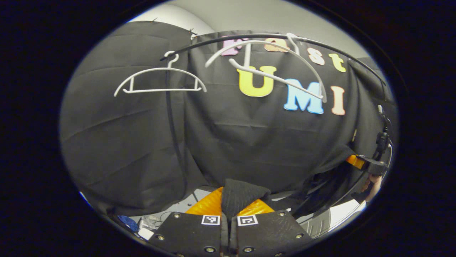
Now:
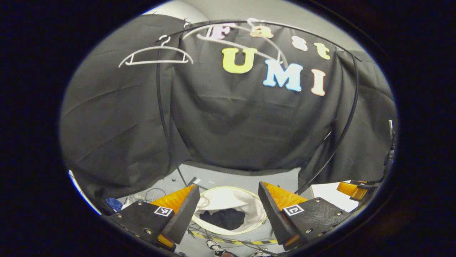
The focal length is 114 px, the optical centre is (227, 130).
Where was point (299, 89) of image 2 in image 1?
[321, 111]
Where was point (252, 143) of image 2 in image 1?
[272, 170]
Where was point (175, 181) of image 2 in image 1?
[190, 206]
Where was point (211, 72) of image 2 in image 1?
[227, 97]
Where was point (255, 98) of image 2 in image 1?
[276, 125]
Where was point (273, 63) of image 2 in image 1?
[293, 83]
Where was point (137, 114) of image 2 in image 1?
[148, 143]
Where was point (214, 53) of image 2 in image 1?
[229, 72]
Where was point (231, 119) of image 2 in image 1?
[251, 147]
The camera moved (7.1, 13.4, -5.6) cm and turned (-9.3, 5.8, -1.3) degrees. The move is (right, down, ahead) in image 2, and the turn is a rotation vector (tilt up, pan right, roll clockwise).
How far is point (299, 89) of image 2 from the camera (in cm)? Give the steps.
Match in image 1: (321, 111)
Lens distortion: too large to triangulate
Estimated depth ≈ 84.7 cm
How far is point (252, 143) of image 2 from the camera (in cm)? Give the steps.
Match in image 1: (272, 170)
Lens distortion: too large to triangulate
Estimated depth ≈ 114.3 cm
